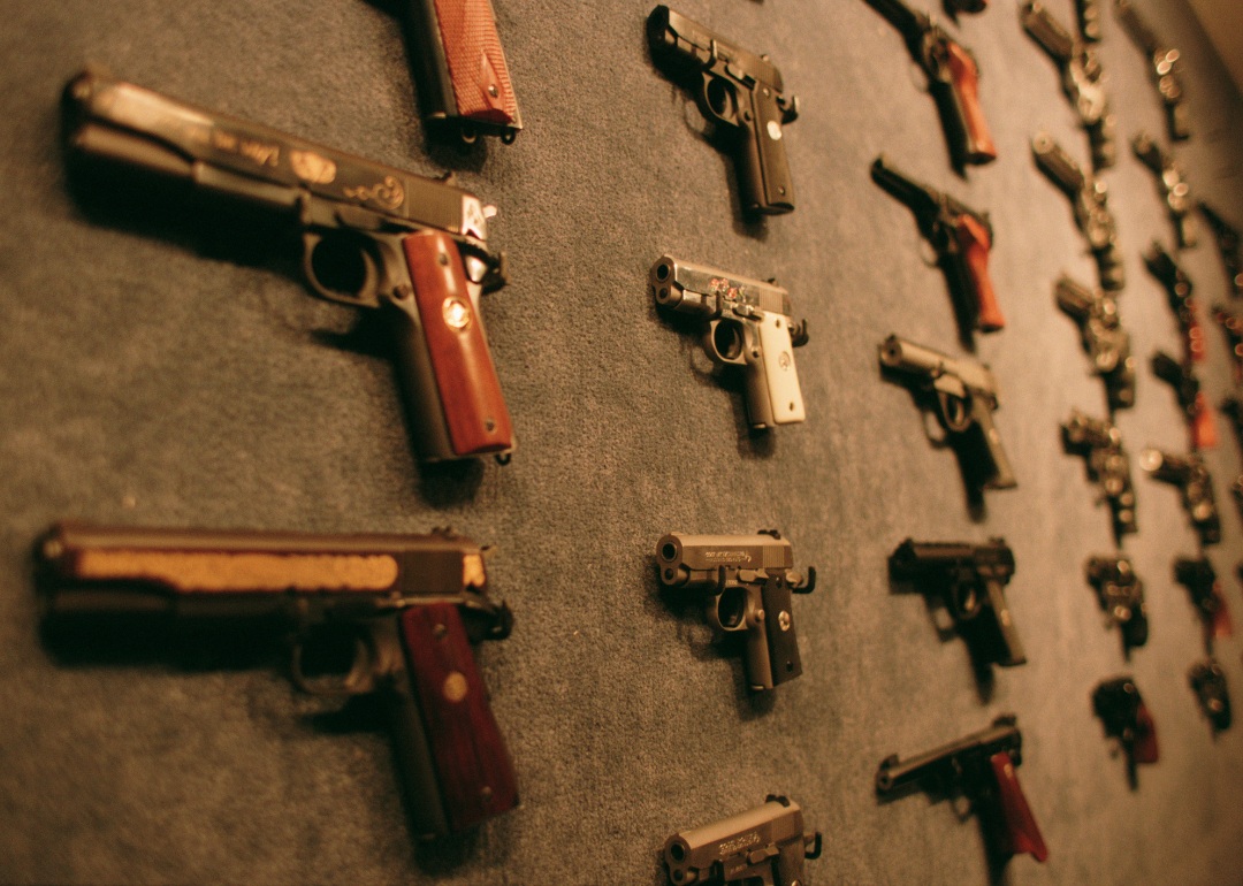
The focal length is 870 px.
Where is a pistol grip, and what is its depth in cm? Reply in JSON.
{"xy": [447, 727], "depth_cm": 37.8}
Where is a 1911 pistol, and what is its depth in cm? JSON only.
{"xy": [326, 620], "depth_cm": 35.5}
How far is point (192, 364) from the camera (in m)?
0.372
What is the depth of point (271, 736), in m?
0.361
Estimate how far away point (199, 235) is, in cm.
38.0
